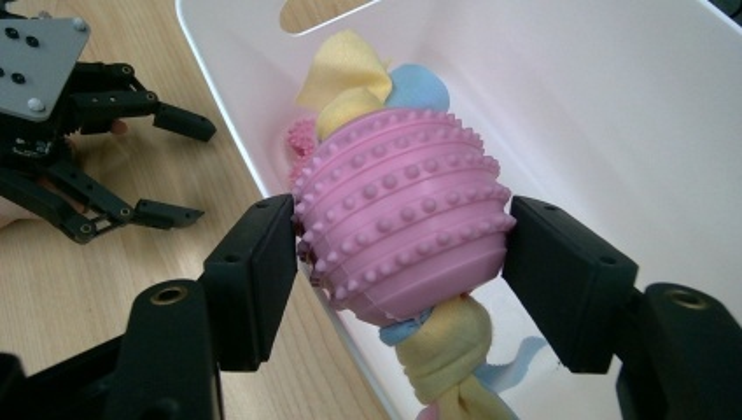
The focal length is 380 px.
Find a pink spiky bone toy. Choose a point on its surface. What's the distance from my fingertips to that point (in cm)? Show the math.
Where the fingertips would meet: pixel (400, 232), depth ≈ 11.2 cm
Pink spiky bone toy: pixel (405, 223), depth ≈ 8.1 cm
Ahead = object depth − fingertip depth = 8.1 − 11.2 = -3.1 cm
Right of the fingertips ≈ -0.1 cm
Down from the fingertips ≈ -0.4 cm
Total distance = √(ahead² + right² + down²) = √((-3.1)² + (-0.1)² + (-0.4)²) = 3.1 cm
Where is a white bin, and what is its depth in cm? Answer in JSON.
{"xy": [594, 83], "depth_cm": 20.4}
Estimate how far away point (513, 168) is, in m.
0.275
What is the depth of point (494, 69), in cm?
26.3
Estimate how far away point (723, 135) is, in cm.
16.3
